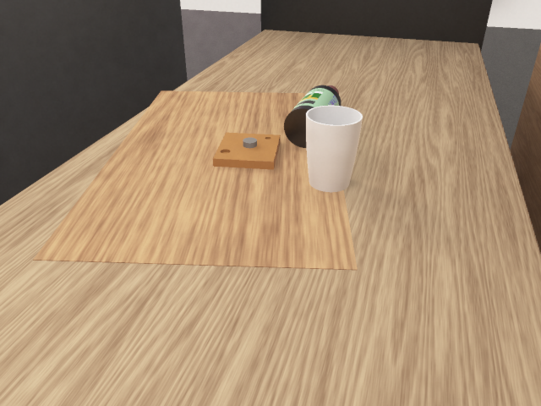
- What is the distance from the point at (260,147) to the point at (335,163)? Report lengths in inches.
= 5.7
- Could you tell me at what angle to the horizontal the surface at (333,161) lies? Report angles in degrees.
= 85
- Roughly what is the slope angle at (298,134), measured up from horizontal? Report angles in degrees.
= 90
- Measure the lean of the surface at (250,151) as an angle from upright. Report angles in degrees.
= 89
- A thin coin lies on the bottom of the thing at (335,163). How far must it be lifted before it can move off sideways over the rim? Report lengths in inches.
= 3.5
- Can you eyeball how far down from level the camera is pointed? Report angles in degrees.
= 31
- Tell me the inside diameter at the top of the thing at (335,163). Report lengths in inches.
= 2.4
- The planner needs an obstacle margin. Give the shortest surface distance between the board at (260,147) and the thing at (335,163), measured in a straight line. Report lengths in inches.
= 2.0
